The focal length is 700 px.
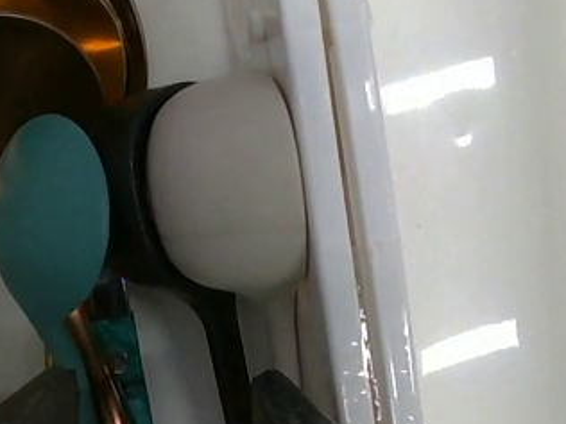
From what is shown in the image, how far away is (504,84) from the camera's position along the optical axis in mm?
203

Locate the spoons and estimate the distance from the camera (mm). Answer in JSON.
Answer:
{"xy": [17, 97], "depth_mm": 149}

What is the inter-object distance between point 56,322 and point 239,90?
0.06 metres

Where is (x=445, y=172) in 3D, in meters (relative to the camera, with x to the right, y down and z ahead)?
(0.043, -0.010, 0.201)

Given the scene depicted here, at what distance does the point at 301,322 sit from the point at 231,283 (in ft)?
0.07

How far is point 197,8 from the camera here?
184 millimetres

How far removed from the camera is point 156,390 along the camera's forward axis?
0.19m

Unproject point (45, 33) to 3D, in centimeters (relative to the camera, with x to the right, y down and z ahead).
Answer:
(-5.0, -3.8, 14.8)

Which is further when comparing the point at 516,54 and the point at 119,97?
the point at 516,54

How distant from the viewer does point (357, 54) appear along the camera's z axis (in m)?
0.13

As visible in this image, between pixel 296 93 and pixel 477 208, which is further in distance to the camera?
pixel 477 208

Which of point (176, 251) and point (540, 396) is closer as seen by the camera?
point (176, 251)

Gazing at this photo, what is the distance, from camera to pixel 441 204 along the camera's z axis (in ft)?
0.66

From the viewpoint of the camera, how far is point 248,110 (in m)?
0.14

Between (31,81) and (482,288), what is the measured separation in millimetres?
133

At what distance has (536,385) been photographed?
0.692ft

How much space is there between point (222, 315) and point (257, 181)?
4.4cm

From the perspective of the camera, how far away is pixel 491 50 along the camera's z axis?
7.92 inches
